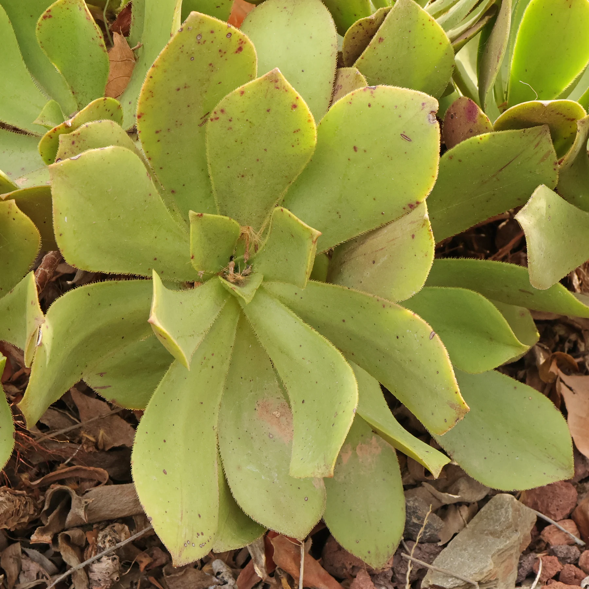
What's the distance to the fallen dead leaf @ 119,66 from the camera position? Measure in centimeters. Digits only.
56.6
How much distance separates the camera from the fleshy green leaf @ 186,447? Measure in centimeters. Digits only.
47.0
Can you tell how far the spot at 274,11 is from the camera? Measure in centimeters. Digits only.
49.7
